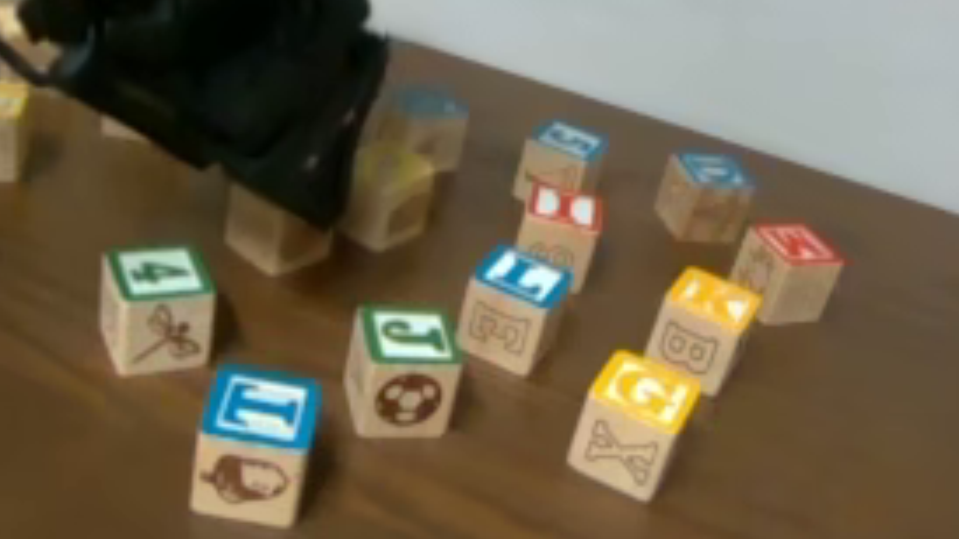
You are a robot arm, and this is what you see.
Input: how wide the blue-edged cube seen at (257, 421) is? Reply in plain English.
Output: Edge to edge, the blue-edged cube seen at (257, 421) spans 30 mm.
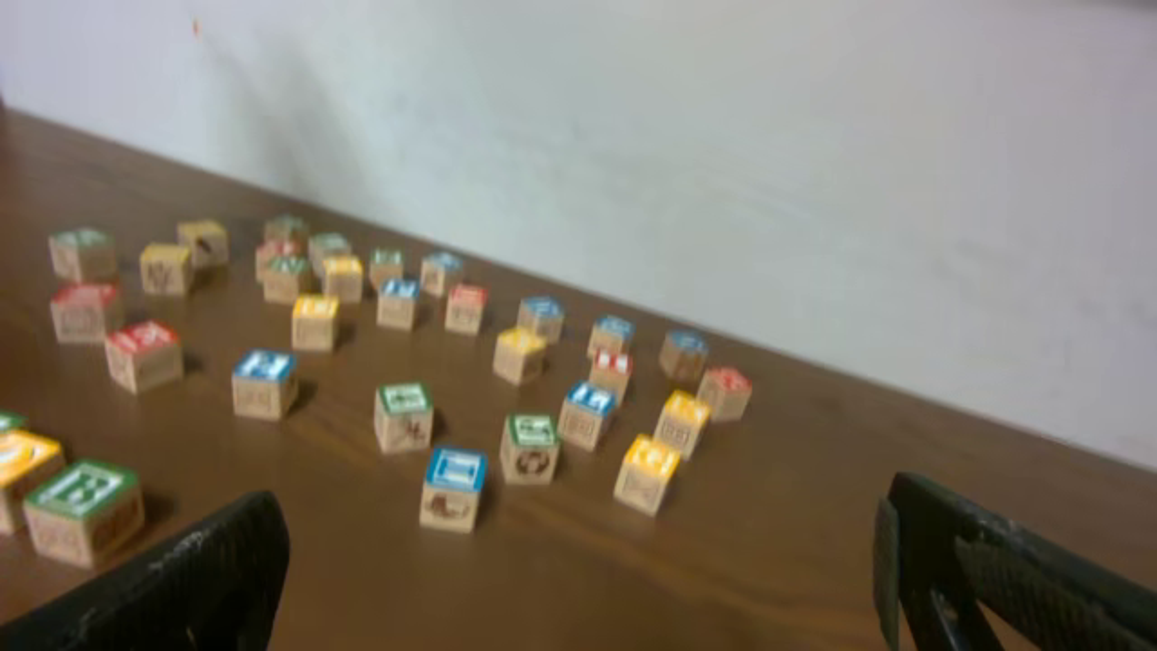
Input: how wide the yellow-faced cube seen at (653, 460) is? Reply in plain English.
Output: Edge to edge, the yellow-faced cube seen at (653, 460) spans 31 mm.
